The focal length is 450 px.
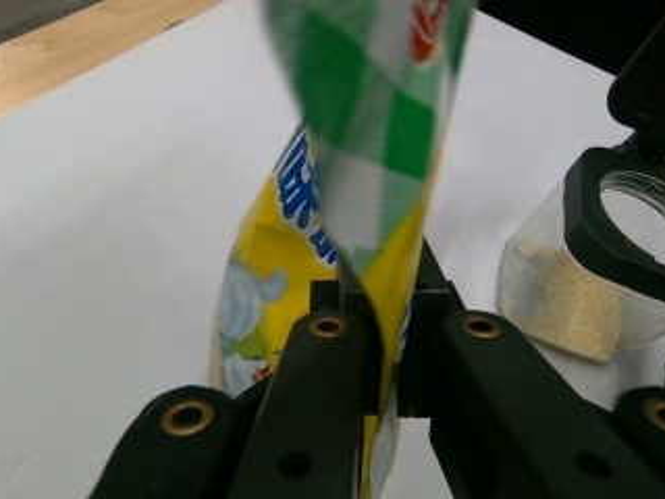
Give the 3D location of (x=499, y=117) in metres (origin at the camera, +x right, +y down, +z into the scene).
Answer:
(0.134, -0.106, 0.362)

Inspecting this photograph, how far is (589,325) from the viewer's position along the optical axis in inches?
8.71

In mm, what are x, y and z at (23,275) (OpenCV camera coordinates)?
(-149, 13, 214)

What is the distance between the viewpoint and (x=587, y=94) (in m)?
0.41

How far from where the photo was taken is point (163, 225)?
245 mm

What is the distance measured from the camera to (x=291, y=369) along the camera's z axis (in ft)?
0.22

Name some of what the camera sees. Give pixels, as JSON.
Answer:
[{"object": "pouch", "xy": [348, 165]}]

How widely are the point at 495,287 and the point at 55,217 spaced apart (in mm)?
248

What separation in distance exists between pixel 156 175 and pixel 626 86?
25.0cm

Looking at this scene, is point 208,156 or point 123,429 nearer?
point 123,429

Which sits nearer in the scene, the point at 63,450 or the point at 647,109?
the point at 63,450

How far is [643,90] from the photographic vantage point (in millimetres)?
213

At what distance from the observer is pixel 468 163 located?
323mm

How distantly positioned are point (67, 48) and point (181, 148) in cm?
15.7

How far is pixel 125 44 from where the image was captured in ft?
1.17

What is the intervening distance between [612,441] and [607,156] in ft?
0.69

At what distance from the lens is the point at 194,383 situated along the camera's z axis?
202 millimetres
